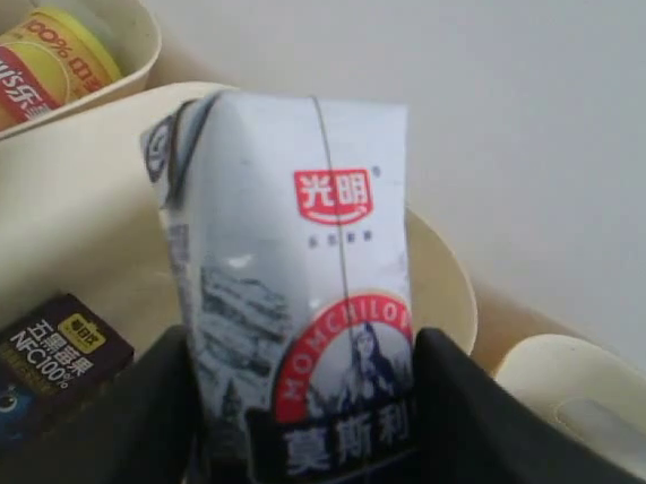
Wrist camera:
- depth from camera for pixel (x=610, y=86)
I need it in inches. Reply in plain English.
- The estimated depth of pixel (x=610, y=86) from the camera is 7.8 in.
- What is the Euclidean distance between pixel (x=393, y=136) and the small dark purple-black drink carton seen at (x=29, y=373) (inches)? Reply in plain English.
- distance from pixel (x=393, y=136) to the small dark purple-black drink carton seen at (x=29, y=373) is roughly 9.1 in
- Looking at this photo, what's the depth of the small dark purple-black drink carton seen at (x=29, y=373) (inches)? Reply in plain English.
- The camera depth at the small dark purple-black drink carton seen at (x=29, y=373) is 10.2 in.
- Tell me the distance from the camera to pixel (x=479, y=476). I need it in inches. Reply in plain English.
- The depth of pixel (x=479, y=476) is 3.2 in.
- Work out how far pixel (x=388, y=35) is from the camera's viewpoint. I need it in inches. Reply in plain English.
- From the look of it, pixel (x=388, y=35) is 9.1 in from the camera.
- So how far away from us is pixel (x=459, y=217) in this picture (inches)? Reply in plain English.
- From where the picture was taken, pixel (x=459, y=217) is about 10.5 in away.
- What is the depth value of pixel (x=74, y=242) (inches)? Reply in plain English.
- The distance from the camera to pixel (x=74, y=242) is 10.4 in.
